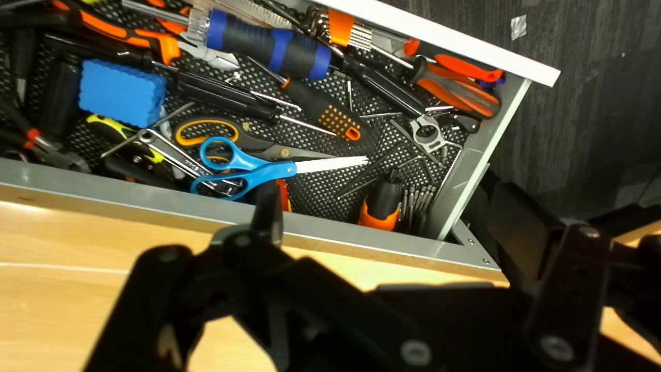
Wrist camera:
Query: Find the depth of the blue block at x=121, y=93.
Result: 39.1 centimetres
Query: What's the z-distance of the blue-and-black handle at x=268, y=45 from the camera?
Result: 39.5 centimetres
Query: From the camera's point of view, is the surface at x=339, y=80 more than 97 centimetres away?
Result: no
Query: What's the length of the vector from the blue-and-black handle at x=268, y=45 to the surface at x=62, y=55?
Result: 20.7 centimetres
